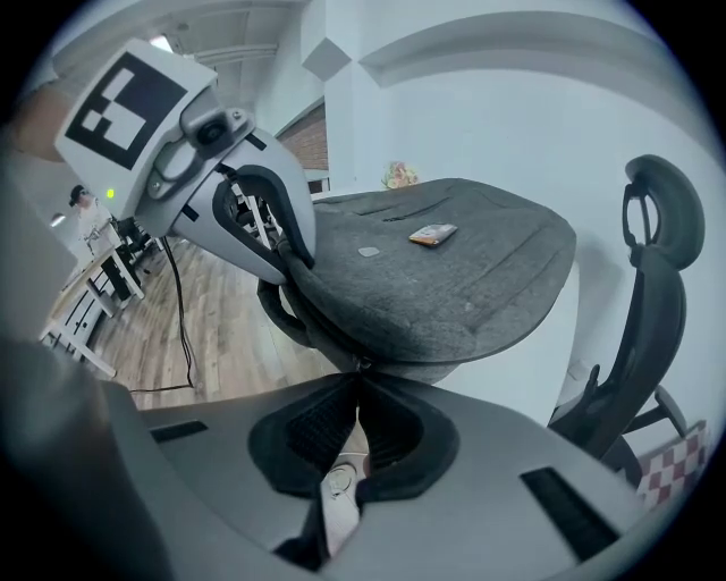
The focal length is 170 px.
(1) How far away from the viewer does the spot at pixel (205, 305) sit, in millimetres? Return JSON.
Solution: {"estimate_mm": 1294}
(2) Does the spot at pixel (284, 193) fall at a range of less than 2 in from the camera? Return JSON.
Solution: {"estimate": false}
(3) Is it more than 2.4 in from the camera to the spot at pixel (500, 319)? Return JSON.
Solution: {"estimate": true}
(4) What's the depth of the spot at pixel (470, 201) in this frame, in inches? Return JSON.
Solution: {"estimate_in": 10.5}
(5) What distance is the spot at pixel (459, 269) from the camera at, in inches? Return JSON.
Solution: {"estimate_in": 6.1}
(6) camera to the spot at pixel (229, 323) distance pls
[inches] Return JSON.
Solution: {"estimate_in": 45.0}
